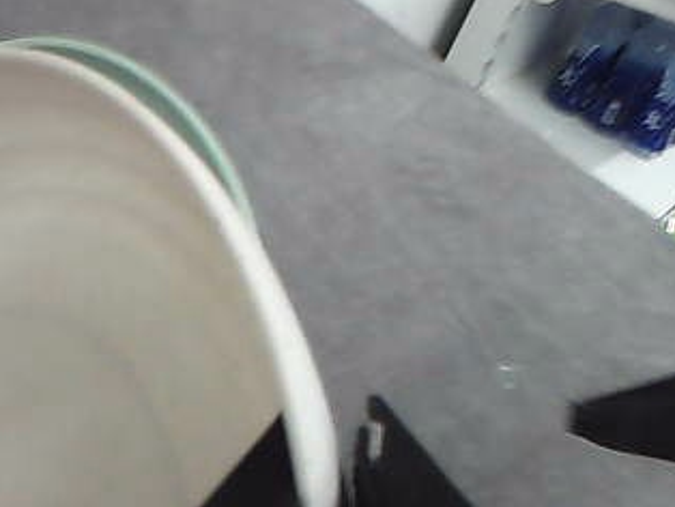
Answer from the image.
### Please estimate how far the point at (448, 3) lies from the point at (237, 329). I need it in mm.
Estimated: 1451 mm.

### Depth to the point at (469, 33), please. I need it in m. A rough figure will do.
It's 1.63 m away.

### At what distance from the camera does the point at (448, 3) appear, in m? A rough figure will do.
Roughly 1.52 m from the viewpoint.

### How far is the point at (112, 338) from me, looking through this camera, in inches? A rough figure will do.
About 6 in from the camera.

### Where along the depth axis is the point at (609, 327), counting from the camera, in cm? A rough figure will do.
Roughly 67 cm.

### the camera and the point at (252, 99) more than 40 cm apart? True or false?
True.

